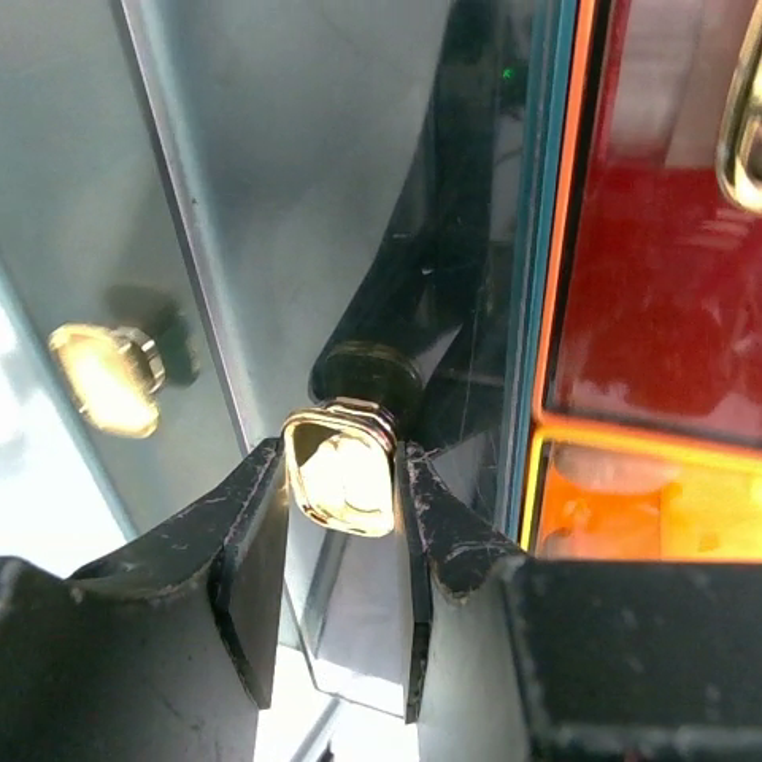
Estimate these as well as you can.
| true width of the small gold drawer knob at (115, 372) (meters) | 0.027 |
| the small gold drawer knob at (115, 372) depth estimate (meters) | 0.175 |
